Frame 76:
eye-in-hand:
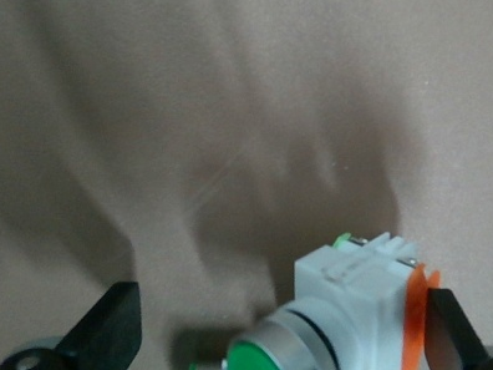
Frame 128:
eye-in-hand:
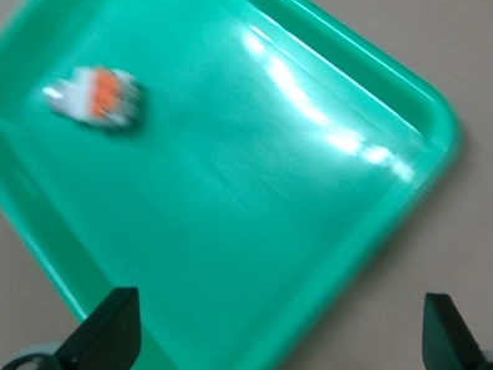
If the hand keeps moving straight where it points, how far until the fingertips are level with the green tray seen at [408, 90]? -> 4.6 inches
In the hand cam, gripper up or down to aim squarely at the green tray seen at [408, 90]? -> up
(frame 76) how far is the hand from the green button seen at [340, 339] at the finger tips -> 1.6 inches
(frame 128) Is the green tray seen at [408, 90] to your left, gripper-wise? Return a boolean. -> false
